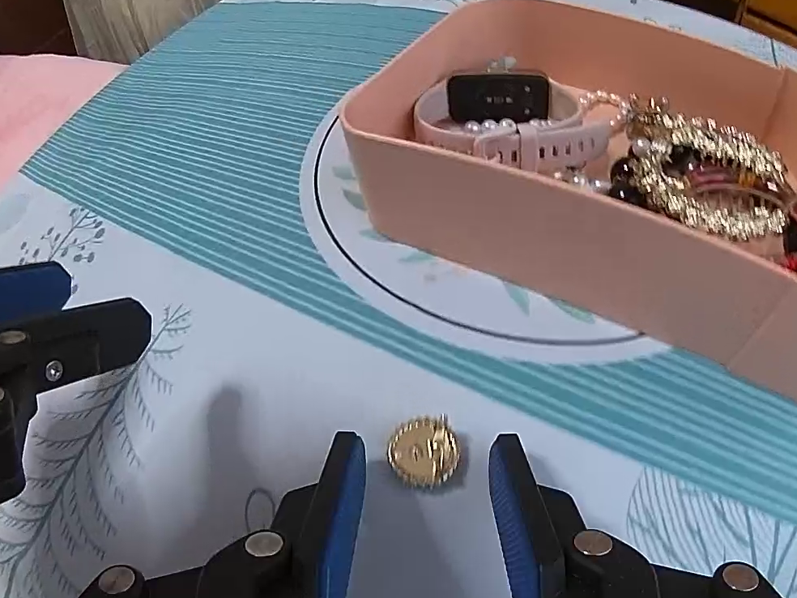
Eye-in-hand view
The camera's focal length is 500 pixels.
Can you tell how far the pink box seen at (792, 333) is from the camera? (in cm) Roughly 10.8 centimetres.
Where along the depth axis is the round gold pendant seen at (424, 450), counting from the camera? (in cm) Roughly 12.9 centimetres.
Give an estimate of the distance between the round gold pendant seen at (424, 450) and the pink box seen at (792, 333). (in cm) Roughly 10.7 centimetres.
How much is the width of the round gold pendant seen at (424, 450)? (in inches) Roughly 0.7 inches.
